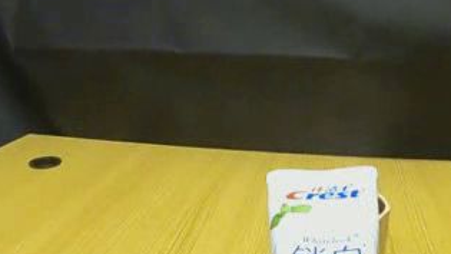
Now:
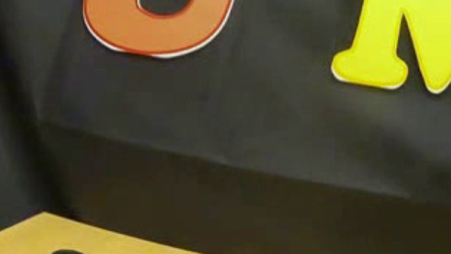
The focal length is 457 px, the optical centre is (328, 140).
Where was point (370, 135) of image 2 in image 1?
[305, 5]
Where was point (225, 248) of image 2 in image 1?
[190, 134]
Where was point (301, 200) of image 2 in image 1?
[250, 76]
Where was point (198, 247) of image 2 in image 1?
[166, 136]
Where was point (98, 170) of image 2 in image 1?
[69, 80]
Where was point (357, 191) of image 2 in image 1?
[300, 60]
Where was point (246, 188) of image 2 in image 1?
[199, 72]
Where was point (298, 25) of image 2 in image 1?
out of view
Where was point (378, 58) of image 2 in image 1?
out of view
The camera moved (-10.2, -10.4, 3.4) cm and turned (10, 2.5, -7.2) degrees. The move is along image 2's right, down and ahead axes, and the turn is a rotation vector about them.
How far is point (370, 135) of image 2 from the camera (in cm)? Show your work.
Match in image 1: (305, 5)
Lens distortion: too large to triangulate
Estimated depth ≈ 64.3 cm
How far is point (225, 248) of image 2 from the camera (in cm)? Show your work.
Match in image 1: (190, 134)
Lens distortion: too large to triangulate
Estimated depth ≈ 66.3 cm
